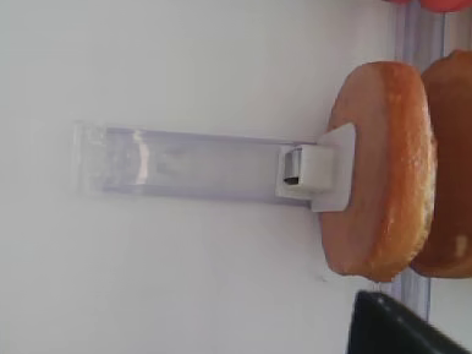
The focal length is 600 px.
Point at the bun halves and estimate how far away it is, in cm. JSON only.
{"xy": [380, 185], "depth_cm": 22.4}
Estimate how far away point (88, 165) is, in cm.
31.4
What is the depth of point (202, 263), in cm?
31.4
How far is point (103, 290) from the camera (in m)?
0.312
